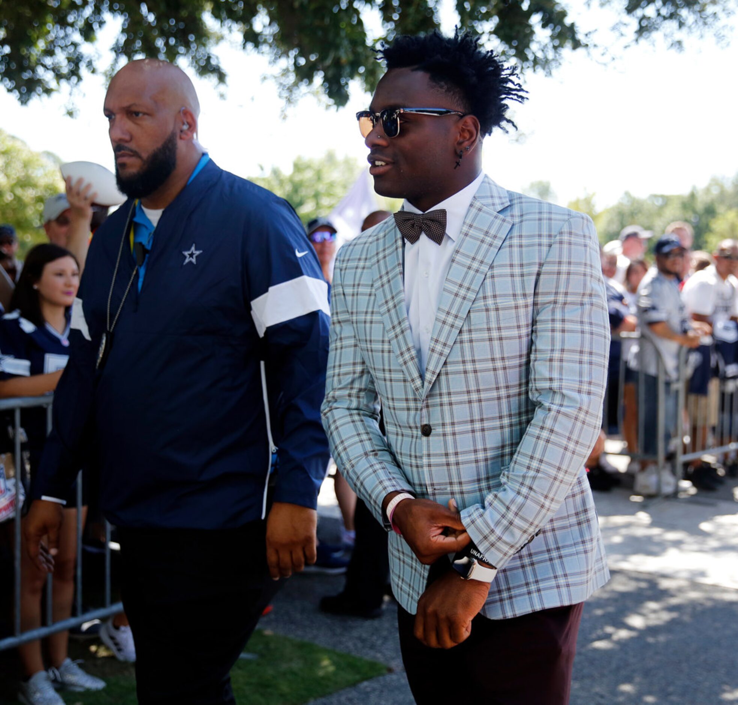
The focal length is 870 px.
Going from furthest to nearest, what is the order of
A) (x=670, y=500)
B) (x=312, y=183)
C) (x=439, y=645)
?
(x=312, y=183) → (x=670, y=500) → (x=439, y=645)

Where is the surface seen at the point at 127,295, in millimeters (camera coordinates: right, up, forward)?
(-743, 175, 2689)

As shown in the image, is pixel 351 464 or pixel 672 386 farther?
pixel 672 386

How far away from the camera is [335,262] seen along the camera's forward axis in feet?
8.12

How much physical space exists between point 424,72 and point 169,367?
1.12 m

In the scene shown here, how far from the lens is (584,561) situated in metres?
2.07

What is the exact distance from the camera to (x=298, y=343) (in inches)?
102

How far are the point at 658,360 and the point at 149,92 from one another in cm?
666

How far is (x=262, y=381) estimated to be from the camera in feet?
8.81

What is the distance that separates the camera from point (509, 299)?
203cm

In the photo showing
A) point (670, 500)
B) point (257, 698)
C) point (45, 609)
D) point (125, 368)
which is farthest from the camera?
point (670, 500)

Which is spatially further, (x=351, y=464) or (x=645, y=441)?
(x=645, y=441)

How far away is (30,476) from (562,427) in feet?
10.4

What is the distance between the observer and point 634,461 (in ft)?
32.3

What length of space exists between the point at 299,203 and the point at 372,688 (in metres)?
47.6

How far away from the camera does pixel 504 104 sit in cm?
225

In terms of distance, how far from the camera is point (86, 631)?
485 centimetres

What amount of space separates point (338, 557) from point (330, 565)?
0.10 m

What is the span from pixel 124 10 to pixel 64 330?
4821 millimetres

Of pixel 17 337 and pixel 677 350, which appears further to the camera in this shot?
pixel 677 350

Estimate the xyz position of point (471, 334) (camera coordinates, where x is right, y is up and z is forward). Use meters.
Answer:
(0.24, 0.04, 2.04)

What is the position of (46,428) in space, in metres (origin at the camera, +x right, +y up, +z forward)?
(-1.58, -0.37, 4.28)

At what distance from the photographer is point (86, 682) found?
4129mm
